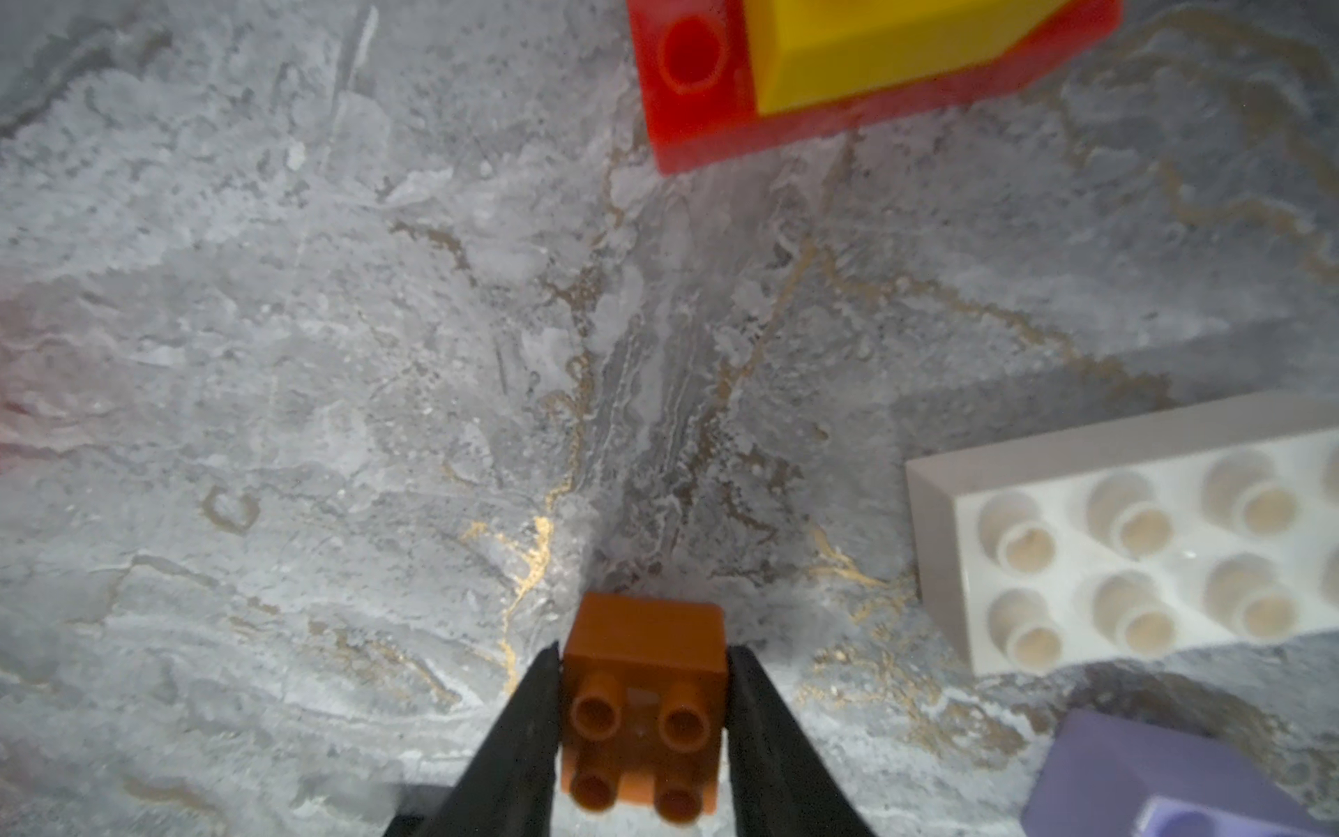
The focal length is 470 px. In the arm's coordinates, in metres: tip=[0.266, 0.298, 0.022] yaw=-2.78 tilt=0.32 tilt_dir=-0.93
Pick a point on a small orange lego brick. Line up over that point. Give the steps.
Small orange lego brick: pixel (642, 696)
Going straight down, the gripper lands at: (652, 676)
Offset right in the image ≈ -0.002 m
Offset up in the image ≈ 0.002 m
Image right, in the arm's axes = (cos(yaw), sin(yaw)) = (cos(-2.78), sin(-2.78)) = (-0.935, -0.354)
Image up, in the arm's axes = (-sin(yaw), cos(yaw)) = (0.354, -0.935)
Move = offset right · image right + offset up · image up = -0.002 · (-0.935, -0.354) + 0.002 · (0.354, -0.935) = (0.003, -0.001) m
Target = tip + move = (0.266, 0.298) + (0.003, -0.001) = (0.269, 0.297) m
Length of the move = √(0.003² + (-0.001)²) = 0.003 m
Lined up to begin with (within 0.02 m)? 0.003 < 0.02, so yes
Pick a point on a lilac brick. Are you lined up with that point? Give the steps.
Lilac brick: pixel (1159, 782)
Going straight down, the gripper lands at: (652, 676)
Offset right in the image ≈ 0.094 m
Offset up in the image ≈ -0.012 m
Image right, in the arm's axes = (cos(yaw), sin(yaw)) = (cos(-2.78), sin(-2.78)) = (-0.935, -0.354)
Image up, in the arm's axes = (-sin(yaw), cos(yaw)) = (0.354, -0.935)
Move = offset right · image right + offset up · image up = 0.094 · (-0.935, -0.354) + (-0.012) · (0.354, -0.935) = (-0.092, -0.022) m
Target = tip + move = (0.266, 0.298) + (-0.092, -0.022) = (0.174, 0.276) m
Length of the move = √((-0.092)² + (-0.022)²) = 0.095 m
Lined up (within 0.02 m)? 0.095 ≥ 0.02, so no
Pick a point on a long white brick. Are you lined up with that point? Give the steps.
Long white brick: pixel (1131, 536)
Going straight down, the gripper lands at: (652, 676)
Offset right in the image ≈ 0.075 m
Offset up in the image ≈ 0.036 m
Image right, in the arm's axes = (cos(yaw), sin(yaw)) = (cos(-2.78), sin(-2.78)) = (-0.935, -0.354)
Image up, in the arm's axes = (-sin(yaw), cos(yaw)) = (0.354, -0.935)
Move = offset right · image right + offset up · image up = 0.075 · (-0.935, -0.354) + 0.036 · (0.354, -0.935) = (-0.057, -0.060) m
Target = tip + move = (0.266, 0.298) + (-0.057, -0.060) = (0.209, 0.238) m
Length of the move = √((-0.057)² + (-0.060)²) = 0.083 m
Lined up (within 0.02 m)? 0.083 ≥ 0.02, so no
